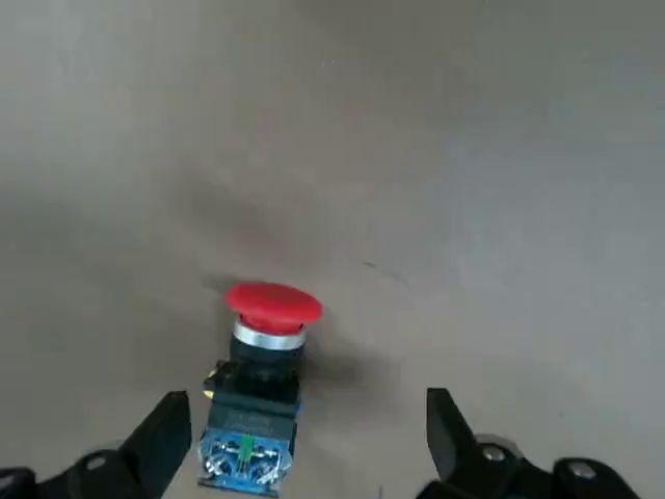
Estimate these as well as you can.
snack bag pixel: Can't see any snack bag.
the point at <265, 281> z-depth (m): 0.17
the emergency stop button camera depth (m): 0.15
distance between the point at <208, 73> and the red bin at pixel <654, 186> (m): Not in view.
